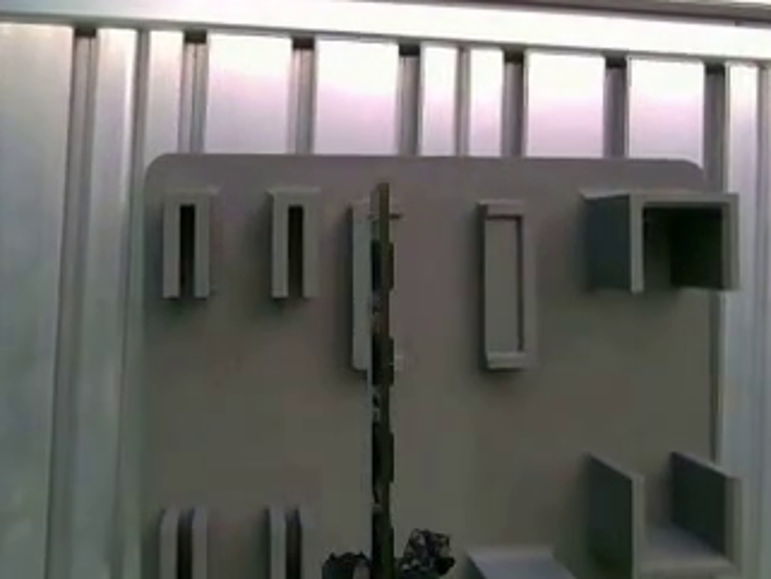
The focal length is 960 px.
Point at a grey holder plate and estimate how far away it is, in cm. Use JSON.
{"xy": [553, 325], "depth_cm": 34.7}
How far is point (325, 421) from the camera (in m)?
0.339
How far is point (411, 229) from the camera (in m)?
0.343
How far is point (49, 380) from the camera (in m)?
0.337
